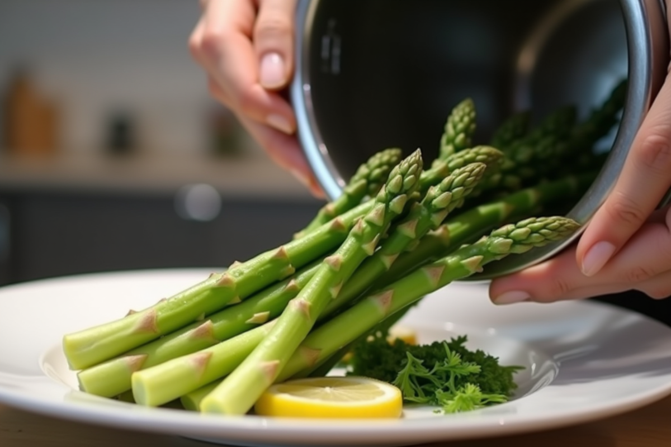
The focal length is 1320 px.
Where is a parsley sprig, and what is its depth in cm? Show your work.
Position in the image: (436, 372)
Opposite edges: (353, 356), (514, 388)
Span in the image = sqrt((514 - 353)**2 + (388 - 356)**2) = 164 px
Real span ~ 6.4 cm
Depth = focal length * real span / span in the image = 1320 * 6.4 / 164 = 51.5 cm
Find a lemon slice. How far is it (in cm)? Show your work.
Position in the image: (331, 399)
Opposite edges: (257, 402), (402, 397)
Span in the image = sqrt((402 - 257)**2 + (402 - 397)**2) = 145 px
Real span ~ 5.1 cm
Depth = focal length * real span / span in the image = 1320 * 5.1 / 145 = 46.4 cm
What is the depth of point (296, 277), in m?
0.519
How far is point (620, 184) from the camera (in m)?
0.489
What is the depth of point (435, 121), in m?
0.657
